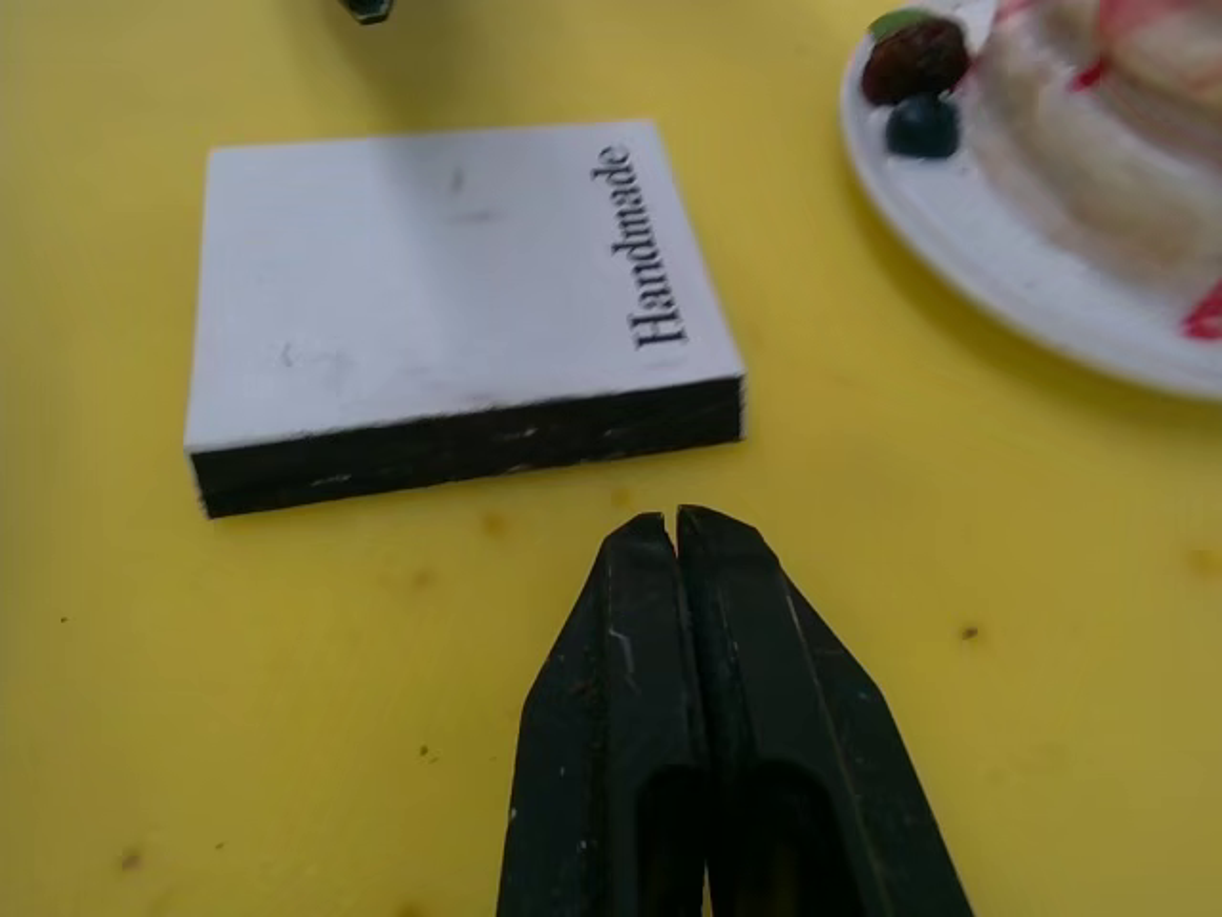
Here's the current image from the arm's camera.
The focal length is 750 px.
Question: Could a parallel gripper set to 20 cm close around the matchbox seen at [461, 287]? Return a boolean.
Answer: true

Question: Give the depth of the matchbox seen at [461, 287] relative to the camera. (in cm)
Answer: about 12.5 cm

